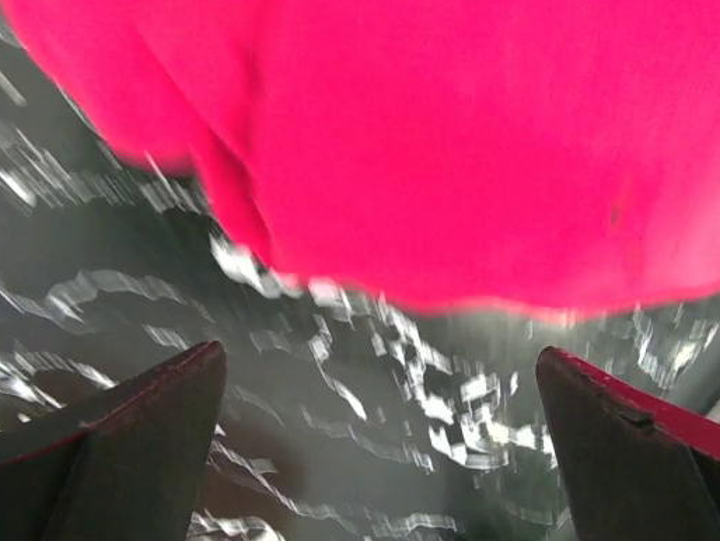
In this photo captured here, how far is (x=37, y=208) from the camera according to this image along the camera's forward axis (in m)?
0.218

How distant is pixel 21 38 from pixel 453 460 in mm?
240

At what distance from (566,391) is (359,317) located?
11.2 cm

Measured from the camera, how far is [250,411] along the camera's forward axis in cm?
25.1

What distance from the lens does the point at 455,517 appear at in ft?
0.882

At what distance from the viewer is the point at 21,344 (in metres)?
0.244

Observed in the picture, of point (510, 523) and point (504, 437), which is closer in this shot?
point (504, 437)

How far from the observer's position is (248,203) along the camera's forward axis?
20.0 centimetres

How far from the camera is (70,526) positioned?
0.258ft

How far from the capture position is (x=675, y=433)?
0.083m

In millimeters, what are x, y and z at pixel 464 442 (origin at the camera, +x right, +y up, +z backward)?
(49, -80, -249)

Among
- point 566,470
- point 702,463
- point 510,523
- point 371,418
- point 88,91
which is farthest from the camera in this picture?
point 510,523

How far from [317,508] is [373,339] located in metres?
0.103

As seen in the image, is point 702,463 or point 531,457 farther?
point 531,457

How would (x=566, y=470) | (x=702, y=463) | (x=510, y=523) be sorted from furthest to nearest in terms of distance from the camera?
(x=510, y=523), (x=566, y=470), (x=702, y=463)

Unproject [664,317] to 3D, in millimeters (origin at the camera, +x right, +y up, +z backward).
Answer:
(126, -19, -217)

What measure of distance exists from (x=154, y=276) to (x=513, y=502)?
0.198 metres

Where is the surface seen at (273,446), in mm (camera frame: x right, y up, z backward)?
(-41, -83, -258)

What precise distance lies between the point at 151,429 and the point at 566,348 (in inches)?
6.92

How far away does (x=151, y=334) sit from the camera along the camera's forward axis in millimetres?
237

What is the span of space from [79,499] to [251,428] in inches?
7.03

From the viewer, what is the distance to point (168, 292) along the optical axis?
229mm

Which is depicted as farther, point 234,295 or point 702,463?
point 234,295
